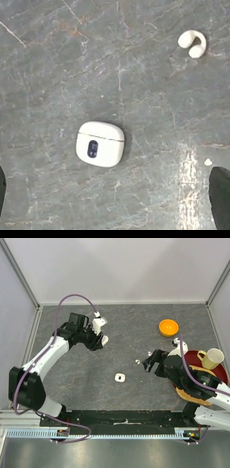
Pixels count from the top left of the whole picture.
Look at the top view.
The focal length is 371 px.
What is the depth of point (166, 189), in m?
0.363
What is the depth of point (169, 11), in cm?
37.6
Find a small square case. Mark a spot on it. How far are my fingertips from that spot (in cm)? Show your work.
Where the fingertips would meet: pixel (106, 175), depth ≈ 14.9 cm
Small square case: pixel (100, 143), depth ≈ 37.7 cm
Ahead = object depth - fingertip depth = 37.7 - 14.9 = 22.8 cm
Right of the fingertips ≈ -0.8 cm
Down from the fingertips ≈ -0.1 cm
Total distance = √(ahead² + right² + down²) = √(22.8² + (-0.8)² + (-0.1)²) = 22.8 cm
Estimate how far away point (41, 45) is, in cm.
46.1
